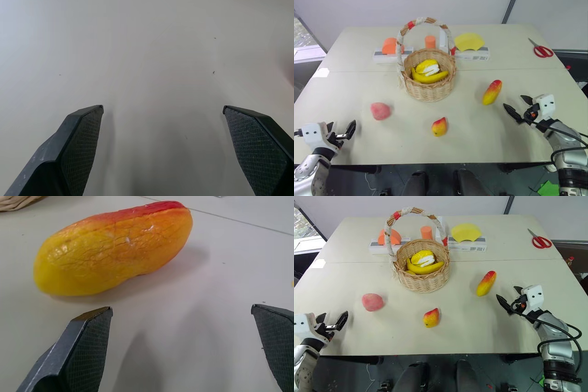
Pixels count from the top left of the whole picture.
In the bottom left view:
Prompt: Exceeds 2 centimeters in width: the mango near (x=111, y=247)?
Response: Yes

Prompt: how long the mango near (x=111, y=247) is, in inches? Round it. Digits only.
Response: 4

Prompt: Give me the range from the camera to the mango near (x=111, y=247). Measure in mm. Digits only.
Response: 118

